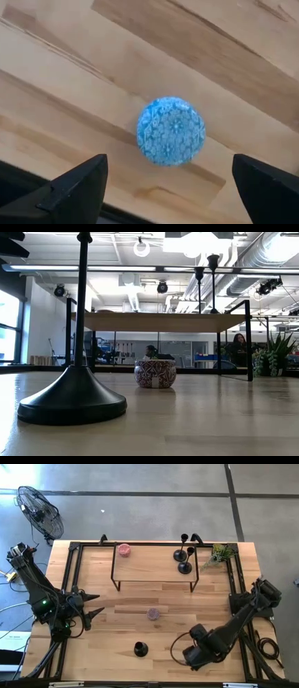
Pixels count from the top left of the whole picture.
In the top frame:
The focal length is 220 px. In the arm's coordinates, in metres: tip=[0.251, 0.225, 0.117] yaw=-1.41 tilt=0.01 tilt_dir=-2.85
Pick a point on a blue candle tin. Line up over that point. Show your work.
Blue candle tin: at (170, 131)
Spot straight below the gripper: (165, 105)
Error right in the picture: about 0.006 m
Error up in the picture: about -0.022 m
Picture right, in the arm's axes = (cos(yaw), sin(yaw)) = (cos(-1.41), sin(-1.41)) = (0.160, -0.987)
Picture up, in the arm's axes = (-sin(yaw), cos(yaw)) = (0.987, 0.160)
Move = error right * picture right + error up * picture up = 0.006 * (0.160, -0.987) + (-0.022) * (0.987, 0.160) = (-0.021, -0.009) m
Goal = tip + move = (0.251, 0.225) + (-0.021, -0.009) = (0.230, 0.216) m
Distance to move = sqrt((-0.021)^2 + (-0.009)^2) = 0.023 m
Already lined up (within 0.02 m)? 0.023 >= 0.02, so no
